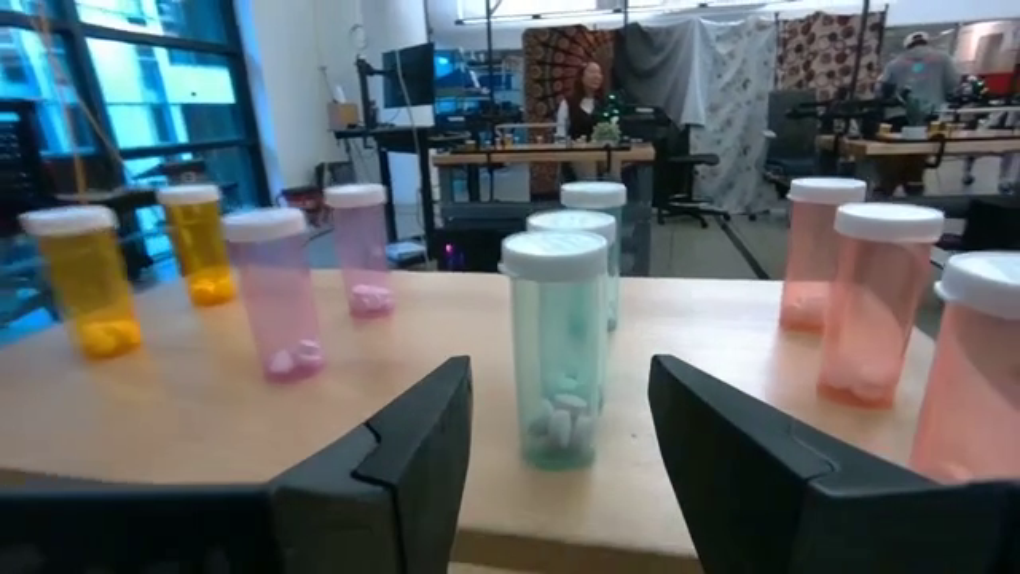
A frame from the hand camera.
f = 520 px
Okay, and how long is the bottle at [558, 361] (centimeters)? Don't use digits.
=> six centimetres
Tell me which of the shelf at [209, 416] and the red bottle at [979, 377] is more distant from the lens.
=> the shelf
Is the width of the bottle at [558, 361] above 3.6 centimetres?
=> no
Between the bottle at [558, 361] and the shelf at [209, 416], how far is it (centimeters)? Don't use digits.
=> thirteen centimetres
